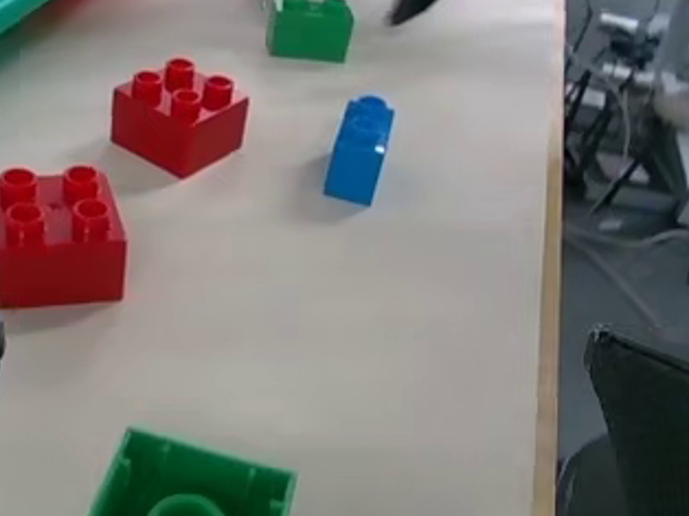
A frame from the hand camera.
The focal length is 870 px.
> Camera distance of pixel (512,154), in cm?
Somewhere near 31.0 centimeters.
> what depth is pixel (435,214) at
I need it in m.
Approximately 0.270 meters.
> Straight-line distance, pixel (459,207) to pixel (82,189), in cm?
Roughly 11.9 centimeters in a straight line.
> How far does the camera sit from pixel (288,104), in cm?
About 31.4 centimeters from the camera.
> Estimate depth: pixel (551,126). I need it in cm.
Its depth is about 33.2 centimeters.
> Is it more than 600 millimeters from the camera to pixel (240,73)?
no
